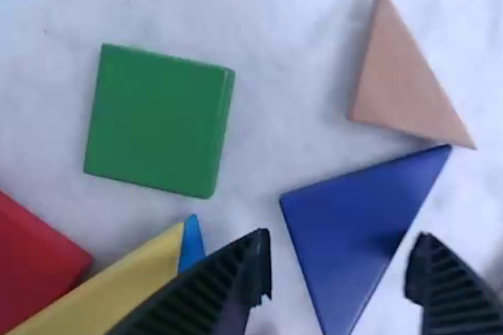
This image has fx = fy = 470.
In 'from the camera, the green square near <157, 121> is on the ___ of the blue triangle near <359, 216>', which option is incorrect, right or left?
Right
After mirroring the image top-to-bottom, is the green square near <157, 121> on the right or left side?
Left
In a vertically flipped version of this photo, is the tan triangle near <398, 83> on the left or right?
Right
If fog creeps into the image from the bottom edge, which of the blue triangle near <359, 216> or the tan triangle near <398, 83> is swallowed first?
The blue triangle
